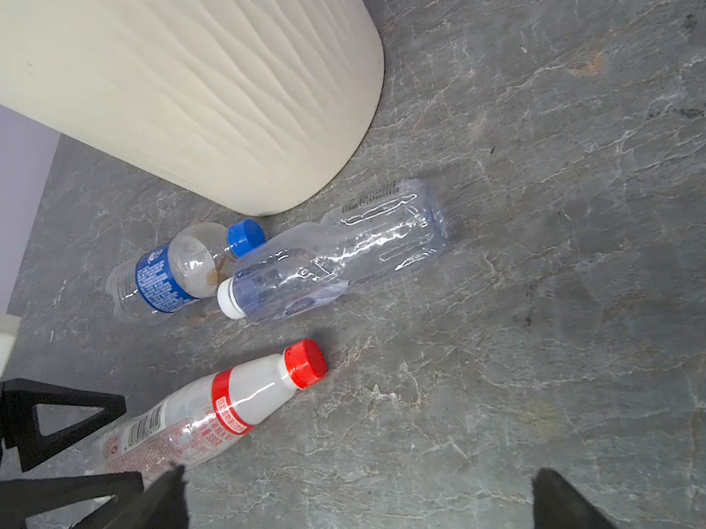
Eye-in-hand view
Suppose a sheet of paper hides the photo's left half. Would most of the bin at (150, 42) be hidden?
yes
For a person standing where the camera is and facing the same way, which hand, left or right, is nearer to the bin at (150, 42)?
left
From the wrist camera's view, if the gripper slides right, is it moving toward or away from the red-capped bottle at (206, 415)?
away from
